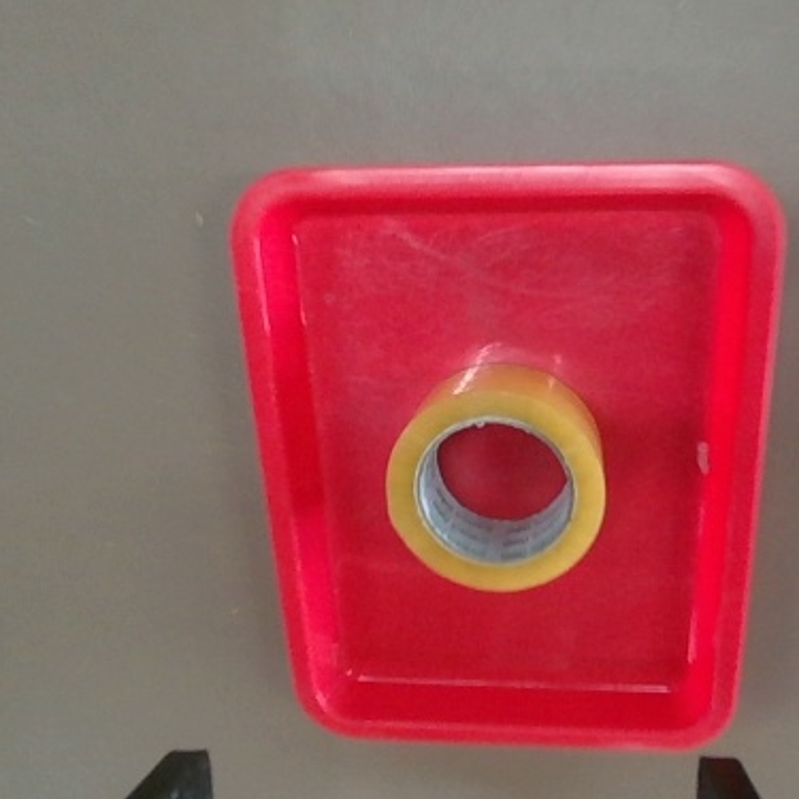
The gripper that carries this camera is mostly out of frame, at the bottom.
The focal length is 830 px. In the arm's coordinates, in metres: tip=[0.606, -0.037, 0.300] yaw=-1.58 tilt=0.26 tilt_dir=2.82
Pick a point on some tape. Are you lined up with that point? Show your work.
Tape: at (480, 552)
Spot straight below the gripper: (532, 412)
Error right in the image: about -0.028 m
Error up in the image: about -0.082 m
Image right, in the arm's axes = (cos(yaw), sin(yaw)) = (cos(-1.58), sin(-1.58)) = (-0.009, -1.000)
Image up, in the arm's axes = (-sin(yaw), cos(yaw)) = (1.000, -0.009)
Move = error right * image right + error up * image up = -0.028 * (-0.009, -1.000) + (-0.082) * (1.000, -0.009) = (-0.082, 0.029) m
Goal = tip + move = (0.606, -0.037) + (-0.082, 0.029) = (0.524, -0.008) m
Distance to move = sqrt((-0.082)^2 + 0.029^2) = 0.087 m
Lined up (within 0.02 m)? 0.087 >= 0.02, so no
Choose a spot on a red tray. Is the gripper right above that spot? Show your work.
Red tray: at (618, 275)
Spot straight below the gripper: (532, 412)
Error right in the image: about 0.042 m
Error up in the image: about 0.059 m
Image right, in the arm's axes = (cos(yaw), sin(yaw)) = (cos(-1.58), sin(-1.58)) = (-0.009, -1.000)
Image up, in the arm's axes = (-sin(yaw), cos(yaw)) = (1.000, -0.009)
Move = error right * image right + error up * image up = 0.042 * (-0.009, -1.000) + 0.059 * (1.000, -0.009) = (0.059, -0.043) m
Goal = tip + move = (0.606, -0.037) + (0.059, -0.043) = (0.665, -0.080) m
Distance to move = sqrt(0.059^2 + (-0.043)^2) = 0.073 m
Lined up (within 0.02 m)? 0.073 >= 0.02, so no
